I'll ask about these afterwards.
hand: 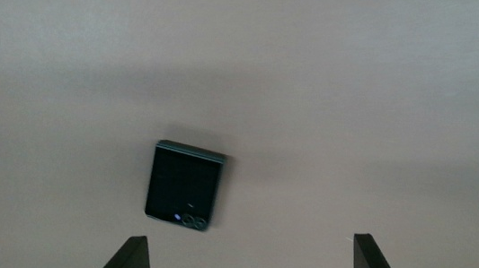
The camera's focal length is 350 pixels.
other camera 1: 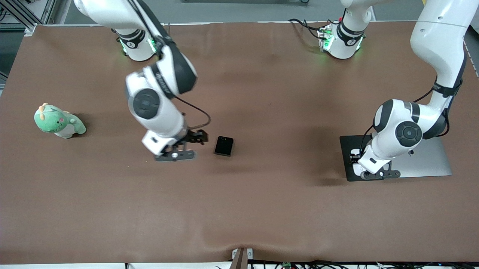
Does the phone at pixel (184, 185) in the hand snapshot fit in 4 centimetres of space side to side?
No

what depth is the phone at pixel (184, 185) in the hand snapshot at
35.5 centimetres

